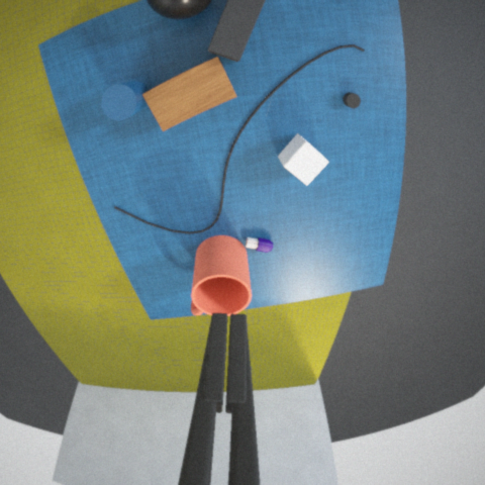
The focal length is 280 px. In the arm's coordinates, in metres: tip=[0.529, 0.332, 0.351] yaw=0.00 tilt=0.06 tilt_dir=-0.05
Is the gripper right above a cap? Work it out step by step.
Cap: at (352, 100)
Where the gripper would land: (223, 142)
Gap right in the picture ≈ 0.145 m
Gap up in the picture ≈ 0.064 m
Picture right, in the arm's axes = (cos(yaw), sin(yaw)) = (cos(0.00), sin(0.00)) = (1.000, 0.000)
Picture up, in the arm's axes = (-sin(yaw), cos(yaw)) = (0.000, 1.000)
Move = gap right × picture right + gap up × picture up = 0.145 × (1.000, 0.000) + 0.064 × (0.000, 1.000) = (0.145, 0.064) m
Target = tip + move = (0.529, 0.332) + (0.145, 0.064) = (0.674, 0.396) m
Length of the move = √(0.145² + 0.064²) = 0.158 m
Lined up (within 0.02 m)? 0.158 ≥ 0.02, so no
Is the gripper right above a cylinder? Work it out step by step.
Cylinder: at (123, 100)
Where the gripper would land: (223, 142)
Gap right in the picture ≈ -0.096 m
Gap up in the picture ≈ 0.060 m
Picture right, in the arm's axes = (cos(yaw), sin(yaw)) = (cos(0.00), sin(0.00)) = (1.000, 0.000)
Picture up, in the arm's axes = (-sin(yaw), cos(yaw)) = (0.000, 1.000)
Move = gap right × picture right + gap up × picture up = -0.096 × (1.000, 0.000) + 0.060 × (0.000, 1.000) = (-0.096, 0.060) m
Target = tip + move = (0.529, 0.332) + (-0.096, 0.060) = (0.433, 0.392) m
Length of the move = √((-0.096)² + 0.060²) = 0.113 m
Lined up (within 0.02 m)? 0.113 ≥ 0.02, so no
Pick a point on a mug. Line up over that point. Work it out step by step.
Mug: at (220, 290)
Where the gripper would land: (223, 142)
Gap right in the picture ≈ -0.002 m
Gap up in the picture ≈ -0.201 m
Picture right, in the arm's axes = (cos(yaw), sin(yaw)) = (cos(0.00), sin(0.00)) = (1.000, 0.000)
Picture up, in the arm's axes = (-sin(yaw), cos(yaw)) = (0.000, 1.000)
Move = gap right × picture right + gap up × picture up = -0.002 × (1.000, 0.000) + (-0.201) × (0.000, 1.000) = (-0.002, -0.201) m
Target = tip + move = (0.529, 0.332) + (-0.002, -0.201) = (0.527, 0.131) m
Length of the move = √((-0.002)² + (-0.201)²) = 0.201 m
Lined up before the move (within 0.02 m)? 0.201 ≥ 0.02, so no
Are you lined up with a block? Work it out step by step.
Block: at (190, 94)
Where the gripper would land: (223, 142)
Gap right in the picture ≈ -0.034 m
Gap up in the picture ≈ 0.060 m
Picture right, in the arm's axes = (cos(yaw), sin(yaw)) = (cos(0.00), sin(0.00)) = (1.000, 0.000)
Picture up, in the arm's axes = (-sin(yaw), cos(yaw)) = (0.000, 1.000)
Move = gap right × picture right + gap up × picture up = -0.034 × (1.000, 0.000) + 0.060 × (0.000, 1.000) = (-0.034, 0.060) m
Target = tip + move = (0.529, 0.332) + (-0.034, 0.060) = (0.495, 0.392) m
Length of the move = √((-0.034)² + 0.060²) = 0.069 m
Lined up (within 0.02 m)? 0.069 ≥ 0.02, so no
